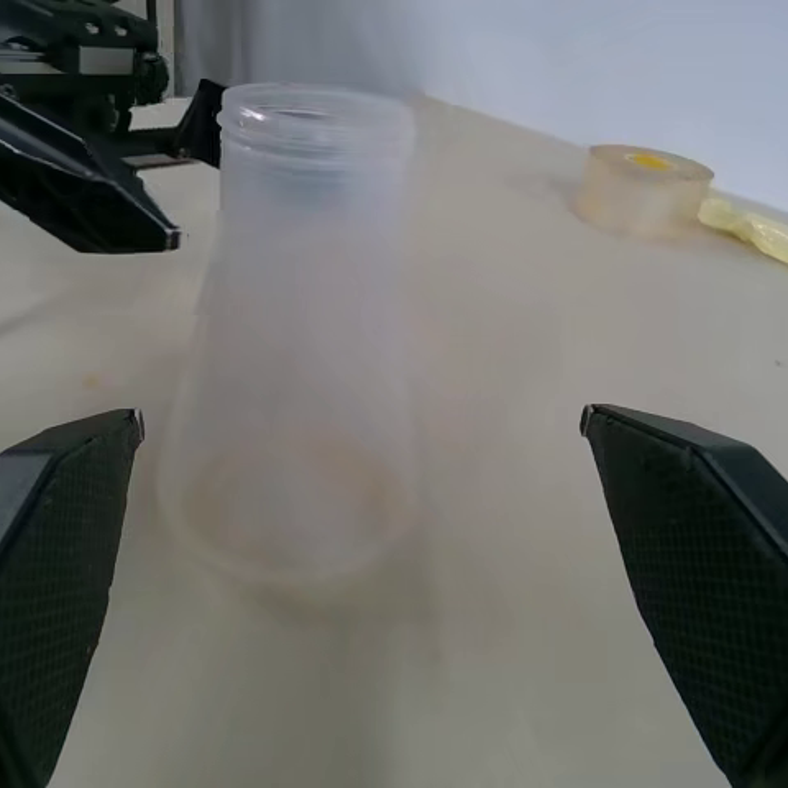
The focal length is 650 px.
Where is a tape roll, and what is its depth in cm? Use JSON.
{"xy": [642, 192], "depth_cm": 49.5}
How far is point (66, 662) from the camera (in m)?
0.072
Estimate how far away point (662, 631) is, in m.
0.081
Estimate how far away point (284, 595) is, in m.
0.190
